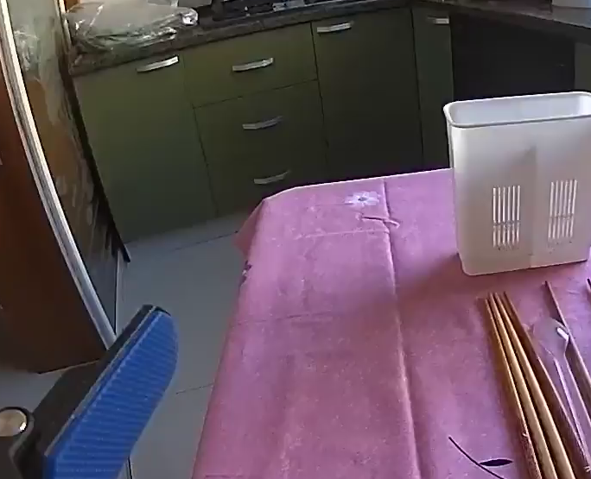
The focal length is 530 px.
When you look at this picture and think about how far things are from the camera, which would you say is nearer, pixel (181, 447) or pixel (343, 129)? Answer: pixel (181, 447)
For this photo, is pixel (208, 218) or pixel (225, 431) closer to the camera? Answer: pixel (225, 431)
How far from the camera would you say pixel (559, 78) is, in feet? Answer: 3.9 feet
